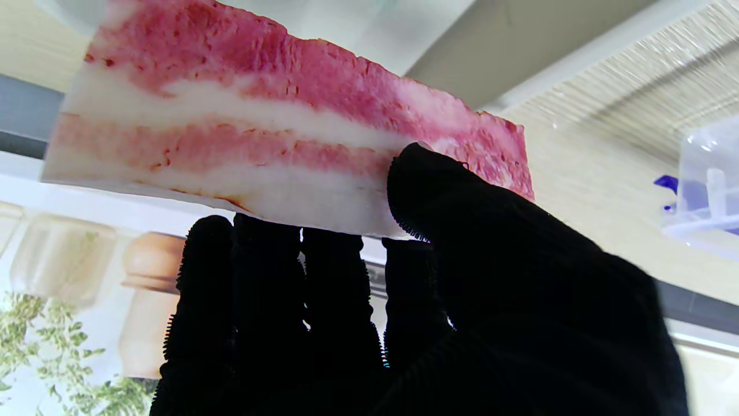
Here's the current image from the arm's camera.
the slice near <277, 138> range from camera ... 3.6 in.
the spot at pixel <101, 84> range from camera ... 3.1 in.
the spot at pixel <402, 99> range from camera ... 4.3 in.
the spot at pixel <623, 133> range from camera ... 8.5 in.
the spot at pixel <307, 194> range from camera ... 3.7 in.
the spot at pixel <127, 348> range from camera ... 11.8 in.
